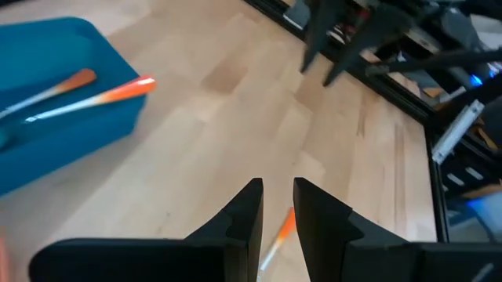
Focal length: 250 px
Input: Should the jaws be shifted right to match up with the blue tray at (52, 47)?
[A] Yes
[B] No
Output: B
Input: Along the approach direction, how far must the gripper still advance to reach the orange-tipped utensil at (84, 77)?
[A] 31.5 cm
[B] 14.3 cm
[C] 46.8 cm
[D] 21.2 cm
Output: D
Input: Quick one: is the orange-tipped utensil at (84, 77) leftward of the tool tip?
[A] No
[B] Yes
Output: B
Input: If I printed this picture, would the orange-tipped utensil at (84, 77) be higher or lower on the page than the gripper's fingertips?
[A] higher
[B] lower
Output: A
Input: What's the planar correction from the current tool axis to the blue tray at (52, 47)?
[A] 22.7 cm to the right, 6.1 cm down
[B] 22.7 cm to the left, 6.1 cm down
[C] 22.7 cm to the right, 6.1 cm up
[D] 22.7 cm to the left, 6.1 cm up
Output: D
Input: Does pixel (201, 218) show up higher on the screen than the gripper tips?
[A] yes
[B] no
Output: B
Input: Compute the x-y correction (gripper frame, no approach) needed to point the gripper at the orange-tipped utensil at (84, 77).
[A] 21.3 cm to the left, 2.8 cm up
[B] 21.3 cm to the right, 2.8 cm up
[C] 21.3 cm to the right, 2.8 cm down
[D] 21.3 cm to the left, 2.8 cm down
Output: A
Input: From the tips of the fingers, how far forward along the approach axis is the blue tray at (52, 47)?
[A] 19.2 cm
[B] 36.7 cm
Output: A
